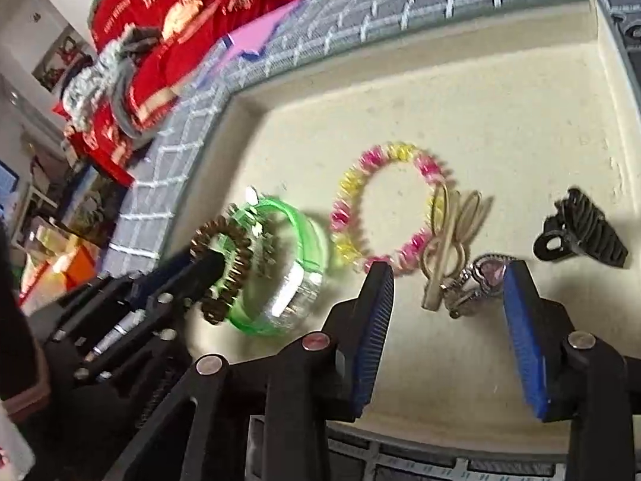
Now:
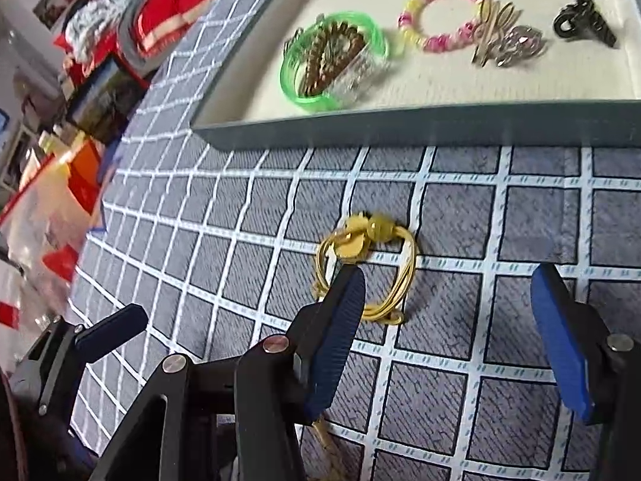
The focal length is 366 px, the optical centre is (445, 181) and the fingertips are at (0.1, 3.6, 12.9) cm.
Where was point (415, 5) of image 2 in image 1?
[354, 183]
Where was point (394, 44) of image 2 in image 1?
[333, 247]
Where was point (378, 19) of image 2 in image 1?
[315, 196]
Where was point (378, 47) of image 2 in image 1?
[313, 256]
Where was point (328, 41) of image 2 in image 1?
[257, 240]
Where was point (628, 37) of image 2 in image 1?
out of view
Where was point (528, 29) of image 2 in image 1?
[497, 258]
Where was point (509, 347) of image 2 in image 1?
out of view
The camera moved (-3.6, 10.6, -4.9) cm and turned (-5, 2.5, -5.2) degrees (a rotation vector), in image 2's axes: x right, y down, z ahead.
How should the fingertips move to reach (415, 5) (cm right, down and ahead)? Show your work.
In image 1: (354, 183)
Lens distortion: too large to triangulate
Depth by eye ≈ 24.0 cm
Right of the camera ≈ -2.2 cm
Down from the camera ≈ -12.6 cm
Offset = (right, down, depth) - fingertips = (-2.2, -12.6, 24.0) - (0.1, 3.6, 12.9) = (-2.3, -16.2, 11.1) cm
Between the fingers? no
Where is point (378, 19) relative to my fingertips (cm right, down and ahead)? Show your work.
In image 1: (315, 196)
Lens distortion: too large to triangulate
Depth by eye ≈ 25.4 cm
Right of the camera ≈ -5.1 cm
Down from the camera ≈ -12.2 cm
Offset = (right, down, depth) - fingertips = (-5.1, -12.2, 25.4) - (0.1, 3.6, 12.9) = (-5.2, -15.8, 12.5) cm
Between the fingers? no
